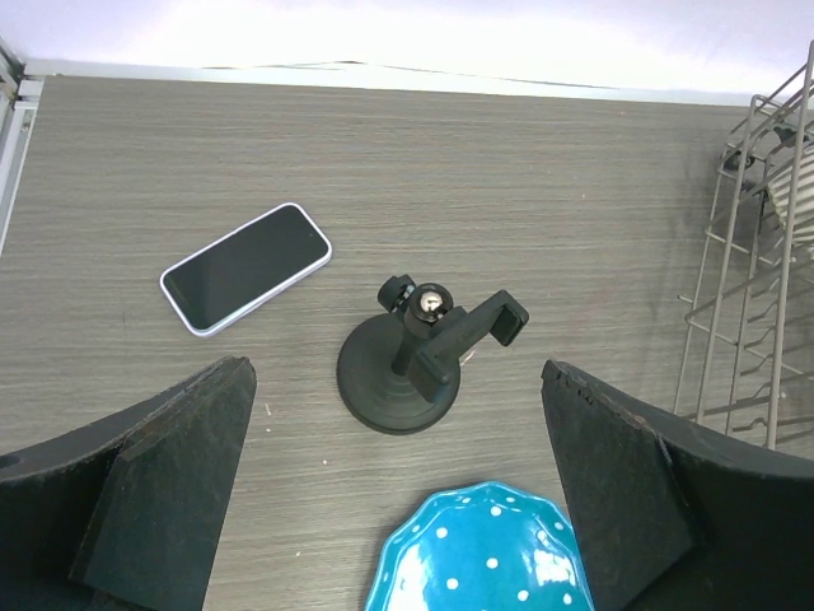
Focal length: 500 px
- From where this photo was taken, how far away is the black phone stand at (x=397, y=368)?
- 42.8 centimetres
